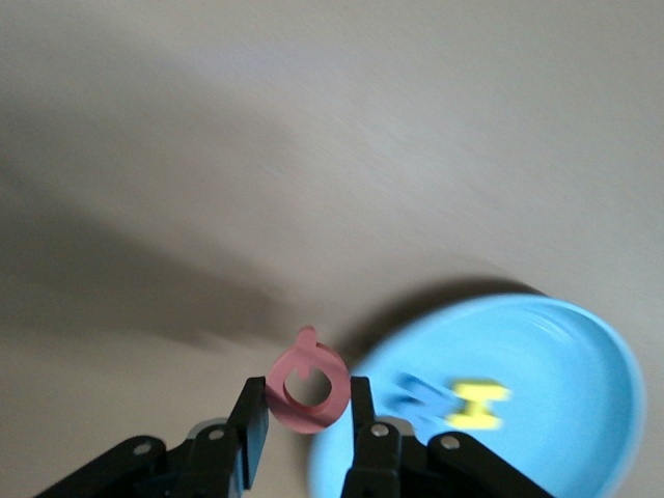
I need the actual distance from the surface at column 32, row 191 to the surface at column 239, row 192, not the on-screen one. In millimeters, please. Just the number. 86
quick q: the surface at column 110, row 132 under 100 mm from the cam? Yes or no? No
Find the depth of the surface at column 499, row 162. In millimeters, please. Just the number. 203
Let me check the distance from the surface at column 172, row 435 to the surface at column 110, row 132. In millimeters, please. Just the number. 157
